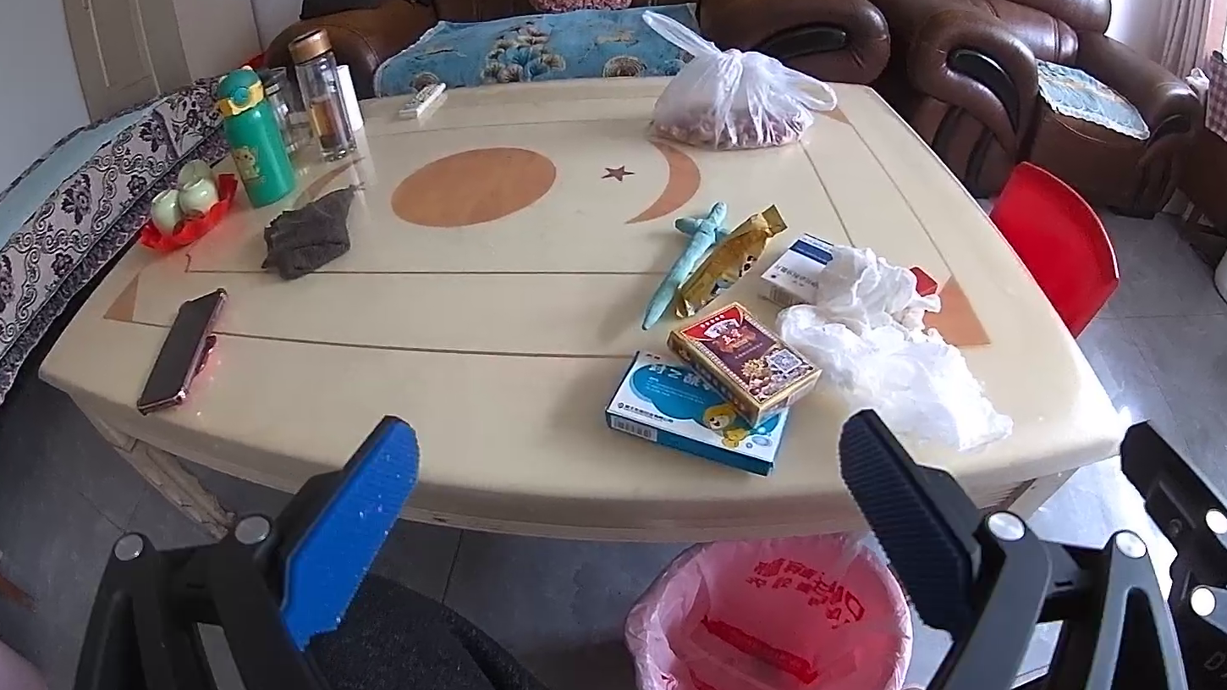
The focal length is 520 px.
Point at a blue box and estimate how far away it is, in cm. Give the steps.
Position in the image: (701, 425)
Edges: (617, 385), (781, 443)
Span in pixels = √((781 - 617)² + (443 - 385)²) = 174 px
True span ≈ 11.3 cm
Depth = focal length × true span / span in pixels = 520 × 11.3 / 174 = 33.8 cm
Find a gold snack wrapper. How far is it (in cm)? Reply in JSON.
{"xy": [730, 260], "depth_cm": 40.2}
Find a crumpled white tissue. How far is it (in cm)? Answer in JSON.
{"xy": [874, 281], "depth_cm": 36.4}
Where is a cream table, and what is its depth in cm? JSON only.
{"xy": [506, 323], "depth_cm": 42.4}
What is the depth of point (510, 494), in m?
0.309
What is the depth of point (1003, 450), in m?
0.298
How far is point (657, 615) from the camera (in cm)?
40.2
